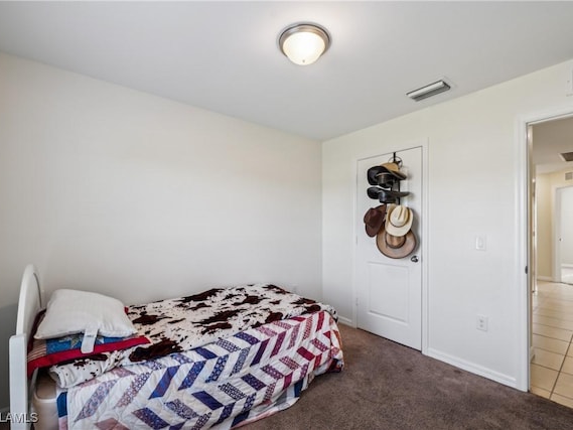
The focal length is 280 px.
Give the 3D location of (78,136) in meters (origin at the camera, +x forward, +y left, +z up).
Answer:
(2.12, 1.58, 0.60)

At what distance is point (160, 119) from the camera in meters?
2.50

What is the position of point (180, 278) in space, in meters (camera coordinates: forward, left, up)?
(2.60, 0.99, -0.60)

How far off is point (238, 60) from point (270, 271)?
2.20 metres

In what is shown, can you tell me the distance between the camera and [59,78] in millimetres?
2060

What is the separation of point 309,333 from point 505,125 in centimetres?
227

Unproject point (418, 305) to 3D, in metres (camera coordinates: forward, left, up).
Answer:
(2.73, -1.32, -0.91)

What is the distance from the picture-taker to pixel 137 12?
4.94 feet

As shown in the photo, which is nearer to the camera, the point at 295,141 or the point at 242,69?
the point at 242,69

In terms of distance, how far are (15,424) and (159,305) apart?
1.24m

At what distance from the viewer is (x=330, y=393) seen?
2.06 metres

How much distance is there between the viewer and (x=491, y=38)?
167cm

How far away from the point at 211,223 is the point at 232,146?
85 cm

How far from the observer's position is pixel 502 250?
7.16ft

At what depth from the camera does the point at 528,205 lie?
209cm

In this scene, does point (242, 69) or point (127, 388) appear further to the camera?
point (242, 69)

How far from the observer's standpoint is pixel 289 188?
11.4ft

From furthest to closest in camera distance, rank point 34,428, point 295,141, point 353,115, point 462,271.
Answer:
point 295,141, point 353,115, point 462,271, point 34,428

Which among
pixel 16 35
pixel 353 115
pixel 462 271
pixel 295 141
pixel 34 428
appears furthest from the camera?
pixel 295 141

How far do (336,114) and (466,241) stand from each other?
173cm

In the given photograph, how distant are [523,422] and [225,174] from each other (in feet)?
9.89

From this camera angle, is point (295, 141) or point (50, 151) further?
point (295, 141)

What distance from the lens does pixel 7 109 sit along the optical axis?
1.89 metres
